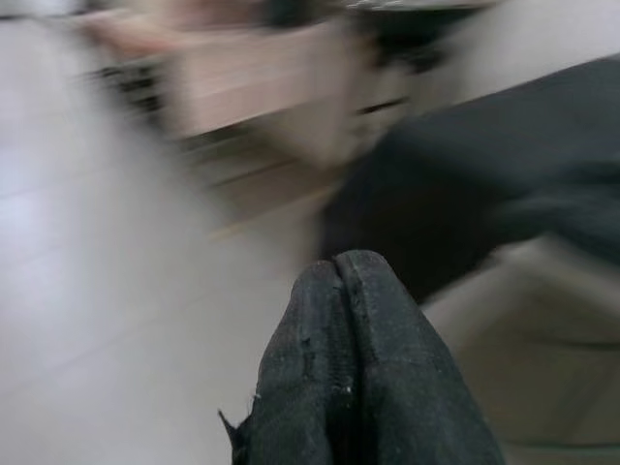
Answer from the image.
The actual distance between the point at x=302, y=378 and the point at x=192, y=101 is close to 97 centimetres.
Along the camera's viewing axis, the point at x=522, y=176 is 37 centimetres out.
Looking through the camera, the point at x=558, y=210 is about 35 centimetres away.
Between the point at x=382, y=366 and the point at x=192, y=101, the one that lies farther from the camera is the point at x=192, y=101.
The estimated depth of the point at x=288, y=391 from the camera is 6 centimetres.
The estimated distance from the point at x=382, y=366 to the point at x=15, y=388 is 114 centimetres.
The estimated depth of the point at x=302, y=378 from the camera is 6 centimetres.
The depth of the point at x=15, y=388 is 90 centimetres.
